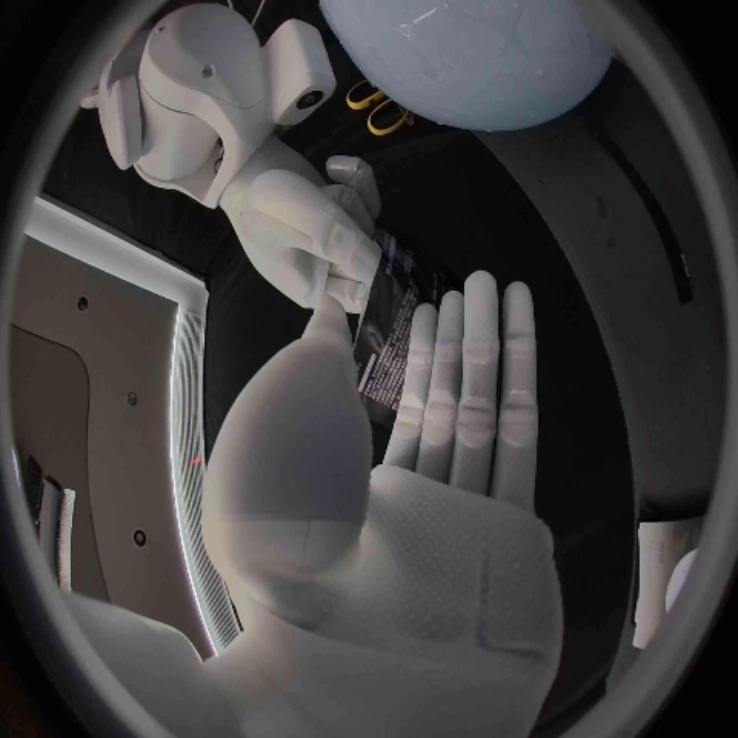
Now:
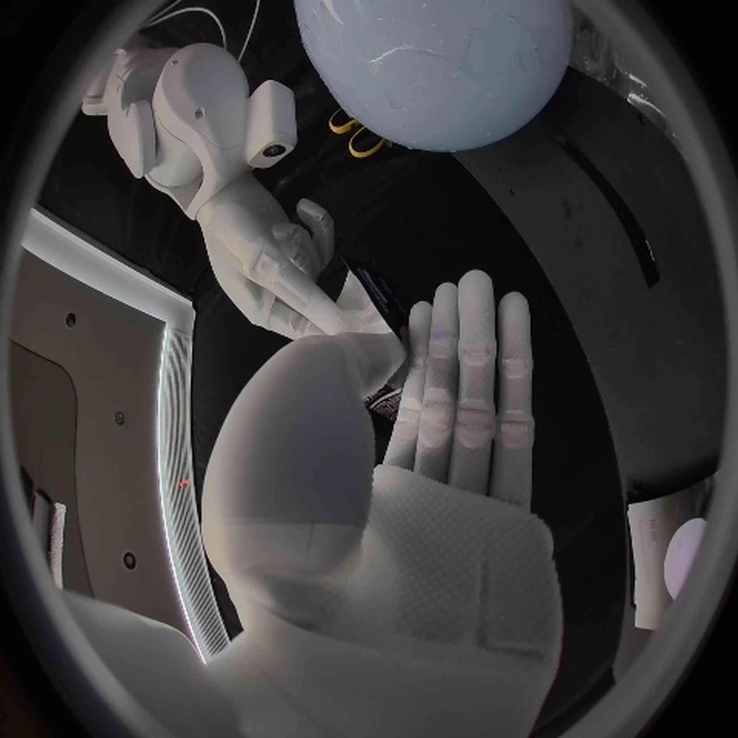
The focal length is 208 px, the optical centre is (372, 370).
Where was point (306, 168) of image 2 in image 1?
[321, 147]
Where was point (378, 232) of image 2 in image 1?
[396, 215]
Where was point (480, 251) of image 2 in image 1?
[501, 239]
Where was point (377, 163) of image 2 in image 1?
[394, 144]
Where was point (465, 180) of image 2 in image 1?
[486, 165]
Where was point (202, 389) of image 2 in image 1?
[214, 369]
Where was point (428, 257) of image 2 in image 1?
[447, 242]
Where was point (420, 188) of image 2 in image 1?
[440, 170]
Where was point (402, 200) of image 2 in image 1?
[420, 182]
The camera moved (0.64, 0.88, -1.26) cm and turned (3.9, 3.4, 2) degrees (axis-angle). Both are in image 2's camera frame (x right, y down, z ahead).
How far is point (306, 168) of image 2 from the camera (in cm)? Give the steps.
Same point in image 1: (321, 147)
Lens distortion: too large to triangulate
Estimated depth ~ 84.6 cm
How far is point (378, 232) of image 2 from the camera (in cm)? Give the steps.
Same point in image 1: (396, 215)
Lens distortion: too large to triangulate
Estimated depth ~ 66.3 cm
